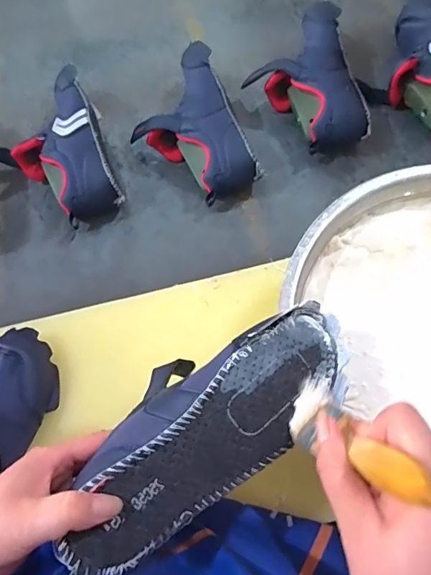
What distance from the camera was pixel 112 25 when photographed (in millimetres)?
775

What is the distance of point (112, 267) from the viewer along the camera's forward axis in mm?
585

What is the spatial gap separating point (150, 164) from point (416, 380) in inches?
17.97

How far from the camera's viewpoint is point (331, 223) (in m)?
0.426

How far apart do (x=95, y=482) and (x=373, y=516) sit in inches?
6.68

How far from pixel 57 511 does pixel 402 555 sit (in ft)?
0.624

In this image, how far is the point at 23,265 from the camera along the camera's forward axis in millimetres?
579

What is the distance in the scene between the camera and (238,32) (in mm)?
749

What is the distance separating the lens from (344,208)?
426 mm

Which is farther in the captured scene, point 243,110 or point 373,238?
point 243,110

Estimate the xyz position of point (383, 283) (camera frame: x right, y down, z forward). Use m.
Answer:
(0.166, -0.004, 0.433)

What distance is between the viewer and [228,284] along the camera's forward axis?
0.500 metres

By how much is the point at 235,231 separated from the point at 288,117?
0.690ft

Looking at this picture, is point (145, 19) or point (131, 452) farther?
point (145, 19)

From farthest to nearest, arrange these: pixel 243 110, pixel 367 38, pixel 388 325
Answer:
1. pixel 367 38
2. pixel 243 110
3. pixel 388 325

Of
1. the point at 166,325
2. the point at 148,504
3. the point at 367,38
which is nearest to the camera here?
the point at 148,504

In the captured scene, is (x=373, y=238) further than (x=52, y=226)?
No

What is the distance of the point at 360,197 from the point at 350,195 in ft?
0.033

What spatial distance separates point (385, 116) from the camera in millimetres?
659

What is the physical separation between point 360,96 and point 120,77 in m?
0.388

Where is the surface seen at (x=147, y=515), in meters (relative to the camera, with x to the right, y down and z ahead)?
(-0.045, 0.150, 0.289)

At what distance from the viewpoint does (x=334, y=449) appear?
0.797 ft

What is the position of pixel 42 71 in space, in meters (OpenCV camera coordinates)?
(-0.288, -0.359, 0.728)
